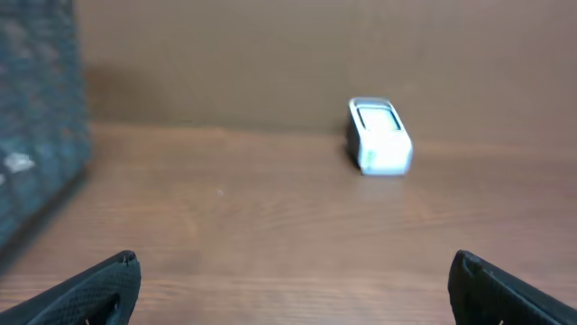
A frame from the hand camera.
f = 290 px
Input: Is the separation between the basket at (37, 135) and the tool tip below 10 centimetres? (yes/no)
Output: No
Input: How far ahead of your fingertips is the scanner, counting only the way the gripper faces? A rough figure will do. Spell it out.
Output: Thirty-nine centimetres
Input: By how much, and which way, is the scanner off to the side of the gripper? A rough figure will do. Spell it out.
Output: Fifteen centimetres right
